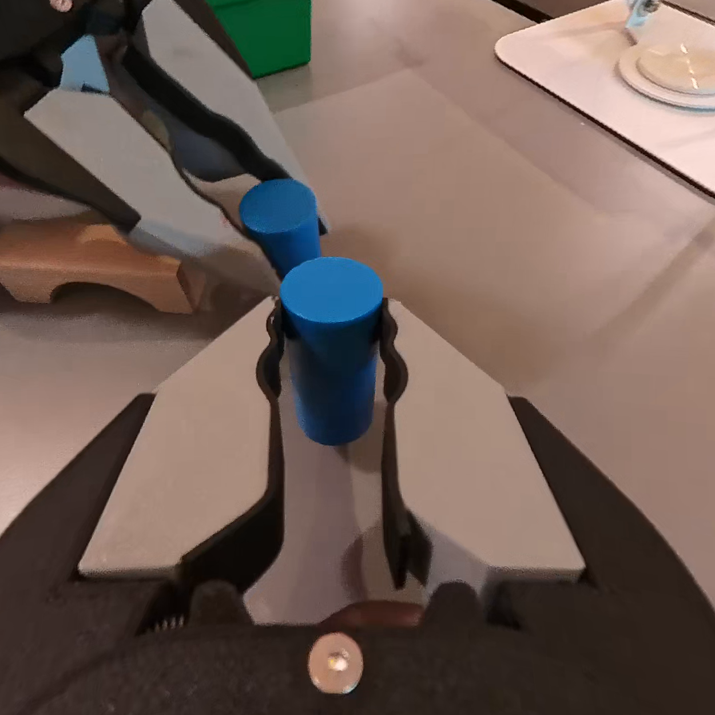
What distance is there between the spot at x=622, y=473 and the spot at x=194, y=243? Report lengths in cm.
18.1 cm

Identify whichever of the spot at x=273, y=328 and the spot at x=306, y=399 lies farther from the camera.
The spot at x=306, y=399

How far from the camera would you say the spot at x=194, y=243 is? Report lengths in cm.
15.6 cm

which one closer to camera, the spot at x=597, y=386 or the spot at x=467, y=533?
The spot at x=467, y=533

Depth-wise, which is further back, the spot at x=96, y=521 or the spot at x=622, y=473?
The spot at x=622, y=473

What's the spatial distance between the spot at x=273, y=328 and the spot at x=467, y=533? Report lengths in cm.
6.9 cm

Could you tell me how far apart the spot at x=306, y=399 and the spot at x=597, y=386 really are? Report lengths in cm.
13.0 cm

